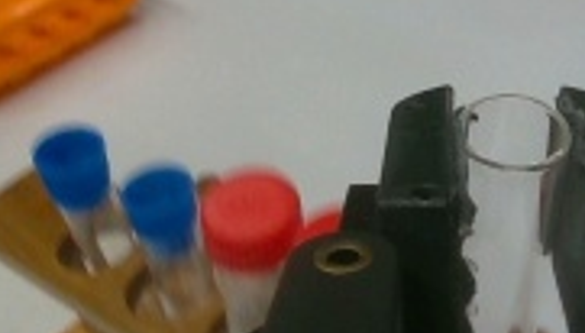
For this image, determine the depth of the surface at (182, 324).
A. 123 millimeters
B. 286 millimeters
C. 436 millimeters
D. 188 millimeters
D
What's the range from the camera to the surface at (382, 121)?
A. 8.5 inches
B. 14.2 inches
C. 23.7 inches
B
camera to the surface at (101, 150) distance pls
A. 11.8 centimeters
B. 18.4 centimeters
B
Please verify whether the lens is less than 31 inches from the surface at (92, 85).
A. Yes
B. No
A
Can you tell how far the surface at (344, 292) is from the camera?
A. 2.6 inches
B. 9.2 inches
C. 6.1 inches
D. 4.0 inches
A
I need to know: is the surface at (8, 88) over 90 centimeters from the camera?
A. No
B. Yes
A
